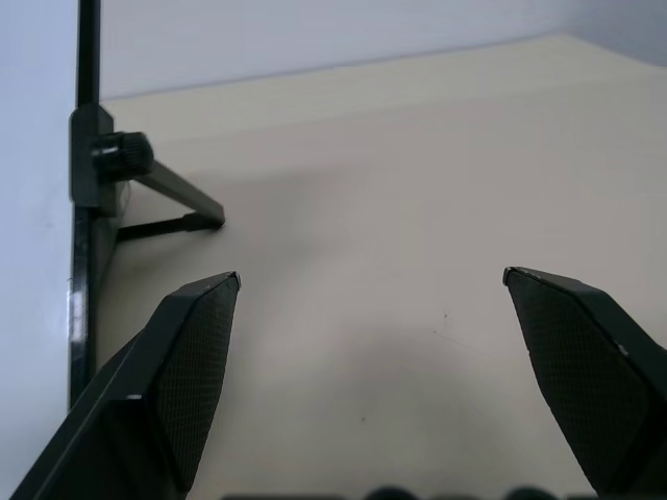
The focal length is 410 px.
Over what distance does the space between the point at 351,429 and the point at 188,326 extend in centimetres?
9.3

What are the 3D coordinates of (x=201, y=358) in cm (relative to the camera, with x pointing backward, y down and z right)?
(-7.7, 2.1, -2.4)

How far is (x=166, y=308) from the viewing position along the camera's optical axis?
0.074 meters

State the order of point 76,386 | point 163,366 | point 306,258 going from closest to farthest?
1. point 163,366
2. point 76,386
3. point 306,258

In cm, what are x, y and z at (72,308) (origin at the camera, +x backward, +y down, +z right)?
(-11.8, 1.7, -7.4)

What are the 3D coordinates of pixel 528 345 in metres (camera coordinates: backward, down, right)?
(-0.094, 0.022, 0.046)

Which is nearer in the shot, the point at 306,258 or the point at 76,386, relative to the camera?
the point at 76,386

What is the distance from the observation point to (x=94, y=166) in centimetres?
12.2

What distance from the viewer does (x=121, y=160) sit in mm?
124

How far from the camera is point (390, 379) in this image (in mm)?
155

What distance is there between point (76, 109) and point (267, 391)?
0.377 ft

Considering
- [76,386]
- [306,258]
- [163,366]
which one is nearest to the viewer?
[163,366]

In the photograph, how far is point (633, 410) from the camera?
6.1 centimetres

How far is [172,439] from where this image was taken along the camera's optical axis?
0.213 ft

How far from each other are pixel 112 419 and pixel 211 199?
162mm

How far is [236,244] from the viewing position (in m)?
0.225

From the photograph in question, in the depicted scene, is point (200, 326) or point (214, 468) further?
point (214, 468)

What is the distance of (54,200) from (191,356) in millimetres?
87

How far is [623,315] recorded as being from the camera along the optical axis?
0.232 feet

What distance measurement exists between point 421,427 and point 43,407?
0.374 ft

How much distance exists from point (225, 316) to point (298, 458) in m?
0.069

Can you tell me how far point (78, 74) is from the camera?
0.132 m
